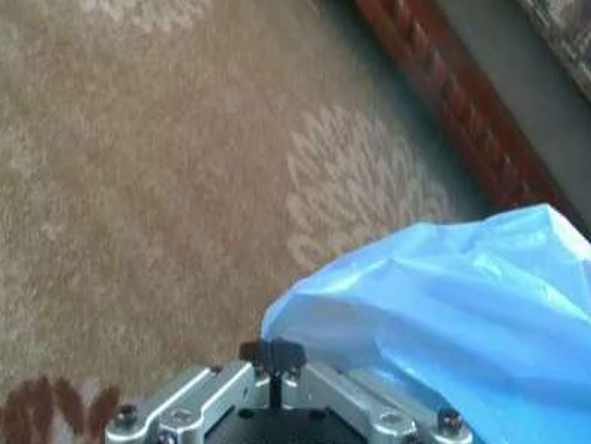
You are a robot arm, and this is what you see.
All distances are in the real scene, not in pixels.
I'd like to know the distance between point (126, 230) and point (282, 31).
16.1 inches

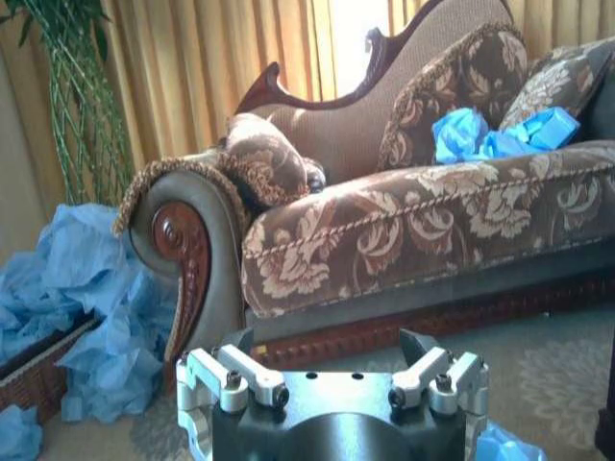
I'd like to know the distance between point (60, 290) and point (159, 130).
47.5 inches

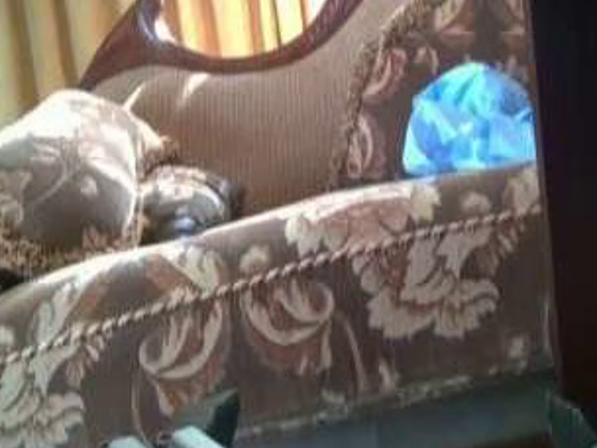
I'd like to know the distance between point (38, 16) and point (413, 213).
77.1 inches

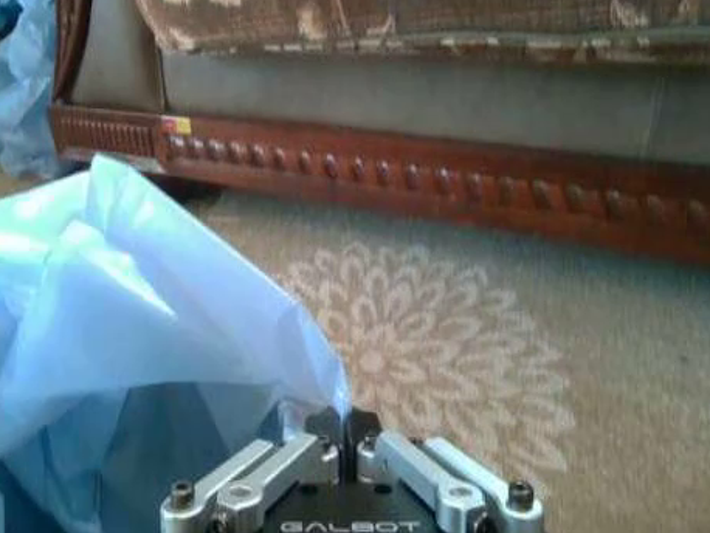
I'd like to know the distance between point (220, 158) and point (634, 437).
23.8 inches

